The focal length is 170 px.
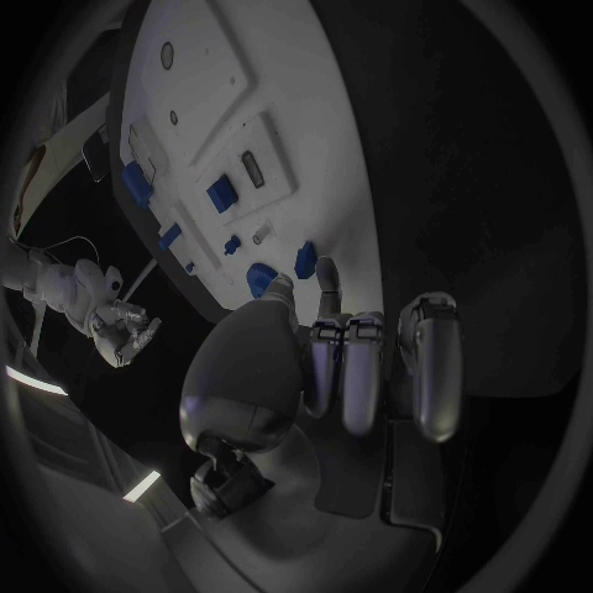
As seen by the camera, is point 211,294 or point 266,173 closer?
point 266,173

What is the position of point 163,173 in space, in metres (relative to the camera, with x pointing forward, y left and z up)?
(0.165, 0.188, 0.138)

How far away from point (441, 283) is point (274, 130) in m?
0.163

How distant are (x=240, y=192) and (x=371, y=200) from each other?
0.360ft

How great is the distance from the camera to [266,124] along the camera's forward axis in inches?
3.47

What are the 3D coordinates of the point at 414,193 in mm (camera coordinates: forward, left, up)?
(87, -76, 55)

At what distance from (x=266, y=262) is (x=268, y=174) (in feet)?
0.336

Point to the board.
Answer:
(210, 75)

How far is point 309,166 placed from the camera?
0.104 meters

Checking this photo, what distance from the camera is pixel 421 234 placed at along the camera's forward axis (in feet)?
0.332

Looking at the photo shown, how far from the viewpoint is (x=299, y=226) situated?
0.477 ft

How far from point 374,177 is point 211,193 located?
0.130 metres

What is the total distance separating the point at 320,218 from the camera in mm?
130

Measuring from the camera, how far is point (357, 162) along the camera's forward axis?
0.291 feet

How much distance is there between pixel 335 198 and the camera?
11.3 centimetres

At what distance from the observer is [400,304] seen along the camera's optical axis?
0.152 metres

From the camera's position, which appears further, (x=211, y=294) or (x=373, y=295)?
(x=211, y=294)

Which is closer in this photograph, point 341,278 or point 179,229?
point 341,278

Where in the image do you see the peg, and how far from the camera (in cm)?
(304, 256), 14.5 cm
